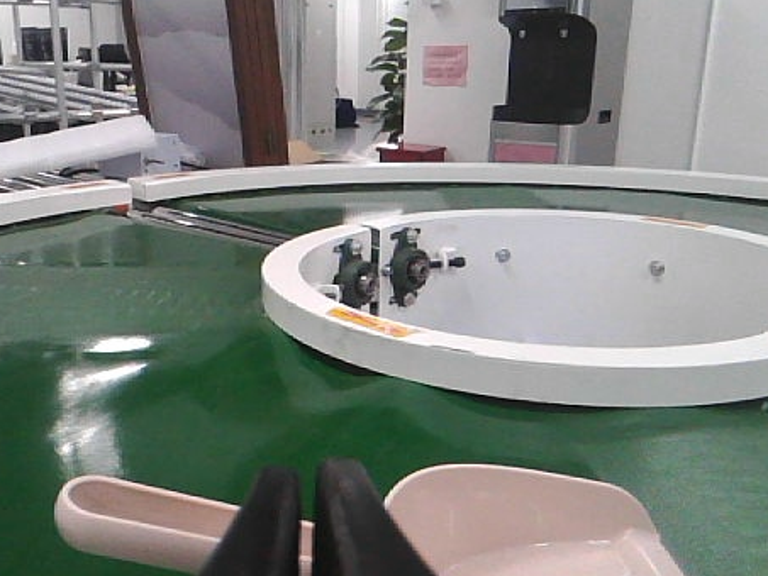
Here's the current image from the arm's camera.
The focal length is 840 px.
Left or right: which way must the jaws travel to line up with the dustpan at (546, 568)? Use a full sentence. With the gripper as reference, the dustpan at (546, 568) sits to the right.
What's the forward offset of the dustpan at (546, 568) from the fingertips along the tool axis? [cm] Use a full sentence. The gripper's remaining advance to be level with the dustpan at (546, 568) is 24.1 centimetres.
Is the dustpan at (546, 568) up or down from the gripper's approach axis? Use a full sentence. In the end effector's frame, pointing straight at the dustpan at (546, 568) requires the gripper to move down.
